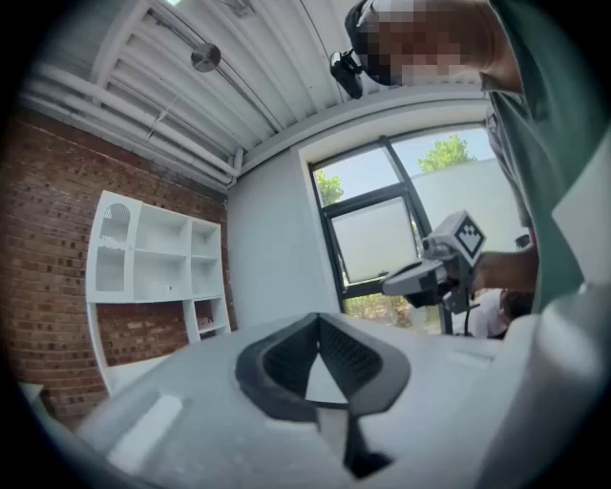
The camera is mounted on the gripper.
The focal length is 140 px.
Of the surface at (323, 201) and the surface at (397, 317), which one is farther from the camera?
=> The farther one is the surface at (323, 201).
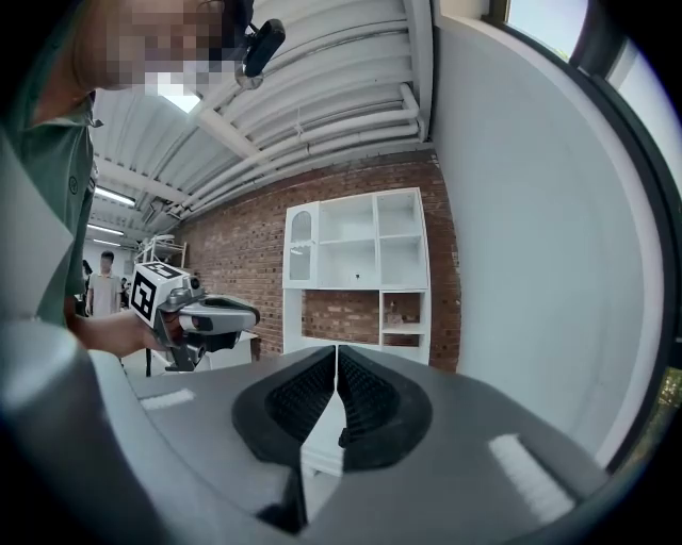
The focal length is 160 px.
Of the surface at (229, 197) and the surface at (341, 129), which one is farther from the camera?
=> The farther one is the surface at (229, 197).
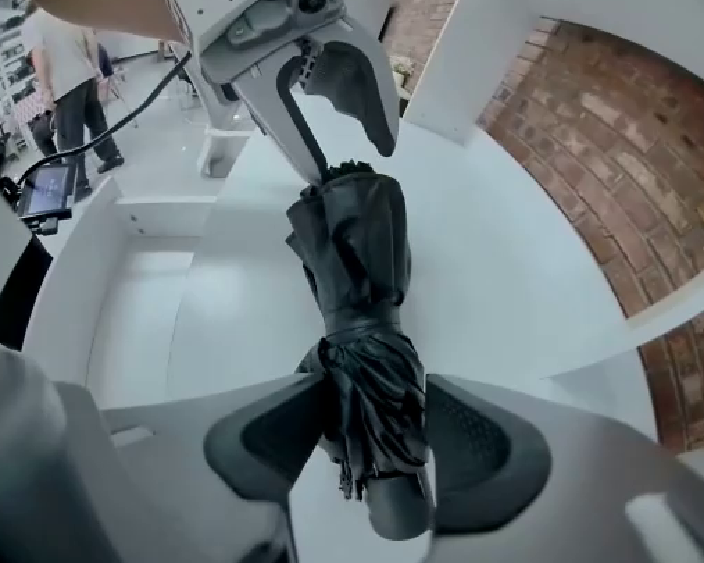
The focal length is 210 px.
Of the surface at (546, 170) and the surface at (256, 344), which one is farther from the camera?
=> The farther one is the surface at (546, 170).
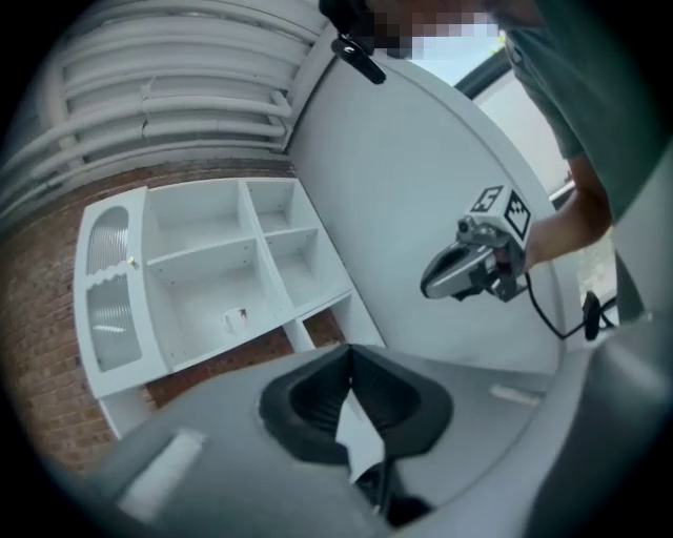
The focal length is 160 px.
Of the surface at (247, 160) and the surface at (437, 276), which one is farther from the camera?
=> The farther one is the surface at (247, 160).
